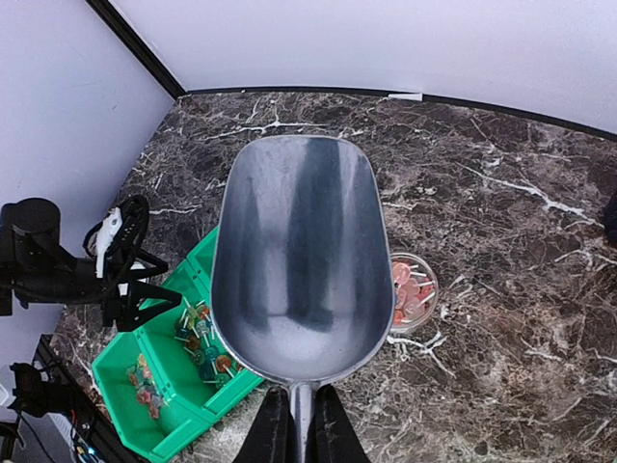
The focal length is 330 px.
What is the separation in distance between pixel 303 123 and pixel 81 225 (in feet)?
1.864

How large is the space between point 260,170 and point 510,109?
1.597 ft

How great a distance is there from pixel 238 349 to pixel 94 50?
81.2cm

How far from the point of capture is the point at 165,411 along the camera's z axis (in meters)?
0.418

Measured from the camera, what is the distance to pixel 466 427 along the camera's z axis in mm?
288

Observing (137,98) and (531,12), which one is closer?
(531,12)

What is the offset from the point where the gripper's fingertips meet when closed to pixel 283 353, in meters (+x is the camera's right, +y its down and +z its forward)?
(-0.006, -0.011, 0.014)

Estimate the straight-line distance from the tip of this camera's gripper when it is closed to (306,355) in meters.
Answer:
0.017

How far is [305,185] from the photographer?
14.4 cm

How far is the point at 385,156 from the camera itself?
47.2cm

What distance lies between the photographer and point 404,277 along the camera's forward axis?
1.125 ft

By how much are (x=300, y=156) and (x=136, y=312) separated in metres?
0.304

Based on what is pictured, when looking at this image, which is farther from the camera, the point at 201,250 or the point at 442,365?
the point at 201,250

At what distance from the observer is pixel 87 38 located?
55.8 cm

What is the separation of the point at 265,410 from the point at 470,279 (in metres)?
0.353

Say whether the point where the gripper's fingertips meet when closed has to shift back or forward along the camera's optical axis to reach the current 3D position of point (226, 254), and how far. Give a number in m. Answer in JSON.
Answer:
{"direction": "forward", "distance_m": 0.024}

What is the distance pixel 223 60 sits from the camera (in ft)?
2.113

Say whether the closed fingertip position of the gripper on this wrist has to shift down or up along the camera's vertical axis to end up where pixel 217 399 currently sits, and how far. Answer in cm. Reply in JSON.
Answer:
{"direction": "down", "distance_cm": 15.1}

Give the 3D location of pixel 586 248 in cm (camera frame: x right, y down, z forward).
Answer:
(36.3, 2.1, 30.8)

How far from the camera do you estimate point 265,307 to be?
12.3 centimetres

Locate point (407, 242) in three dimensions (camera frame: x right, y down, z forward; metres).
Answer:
(0.138, 0.013, 0.407)

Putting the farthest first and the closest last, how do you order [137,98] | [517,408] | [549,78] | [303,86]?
[137,98]
[303,86]
[549,78]
[517,408]

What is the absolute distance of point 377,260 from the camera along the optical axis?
0.115 metres

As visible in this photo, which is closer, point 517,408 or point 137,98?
point 517,408

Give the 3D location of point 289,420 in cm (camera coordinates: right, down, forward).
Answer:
(-0.3, 4.8, 7.5)

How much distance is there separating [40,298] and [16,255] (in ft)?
0.200

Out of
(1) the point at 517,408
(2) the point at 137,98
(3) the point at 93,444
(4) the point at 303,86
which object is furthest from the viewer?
(2) the point at 137,98
